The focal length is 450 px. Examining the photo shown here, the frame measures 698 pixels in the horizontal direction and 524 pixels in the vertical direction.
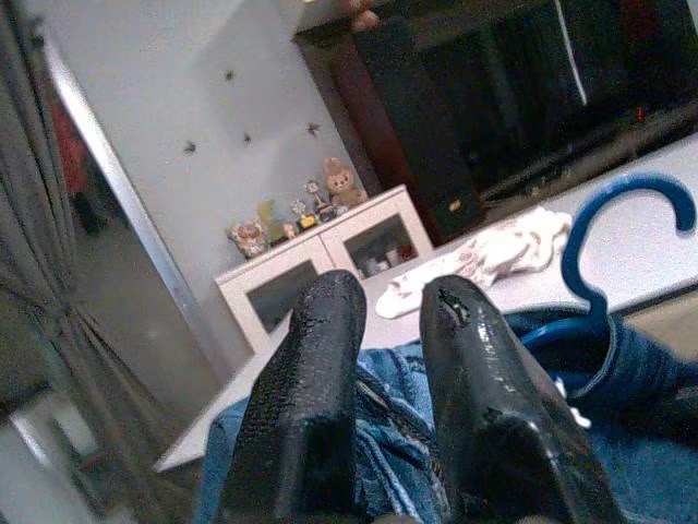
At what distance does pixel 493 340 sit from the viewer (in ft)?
0.224

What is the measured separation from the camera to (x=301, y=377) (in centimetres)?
6.3

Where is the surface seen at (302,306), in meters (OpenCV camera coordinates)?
(-0.009, 0.008, 0.079)

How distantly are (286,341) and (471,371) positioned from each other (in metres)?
0.030

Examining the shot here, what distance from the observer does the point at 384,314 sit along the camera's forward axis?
79.7 cm

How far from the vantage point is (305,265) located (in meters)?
1.316

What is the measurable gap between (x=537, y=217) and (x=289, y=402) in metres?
0.791

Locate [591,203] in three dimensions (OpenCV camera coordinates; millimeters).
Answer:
(94, -23, 173)

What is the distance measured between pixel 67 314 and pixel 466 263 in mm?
1189

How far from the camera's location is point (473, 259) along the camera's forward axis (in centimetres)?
77.5

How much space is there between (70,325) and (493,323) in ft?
4.993

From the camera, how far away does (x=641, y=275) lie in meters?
0.504

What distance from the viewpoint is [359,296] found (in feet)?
0.292

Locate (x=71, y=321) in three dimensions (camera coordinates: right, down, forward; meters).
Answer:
(-0.841, 0.175, 1.315)

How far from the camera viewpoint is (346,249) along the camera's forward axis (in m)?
1.358

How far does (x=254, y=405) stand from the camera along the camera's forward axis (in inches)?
2.49
